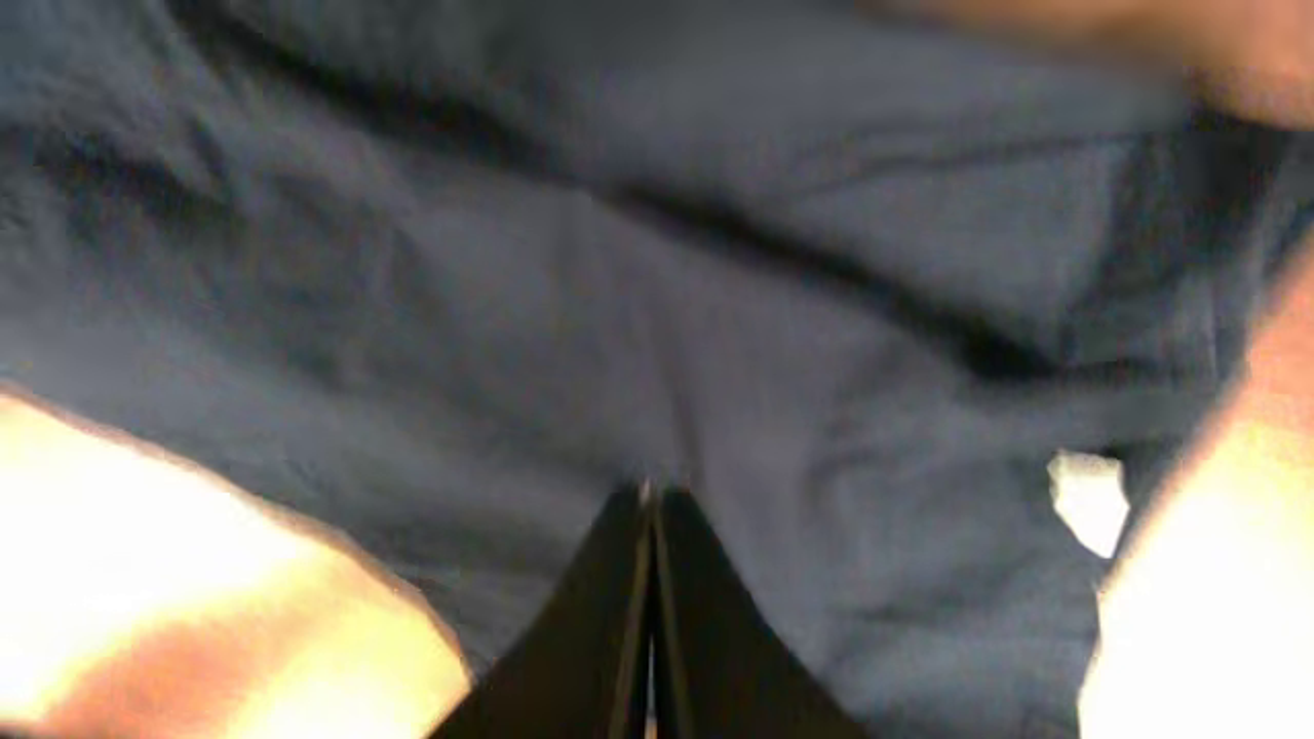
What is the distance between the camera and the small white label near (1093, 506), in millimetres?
216
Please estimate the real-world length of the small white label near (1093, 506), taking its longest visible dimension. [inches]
1.4
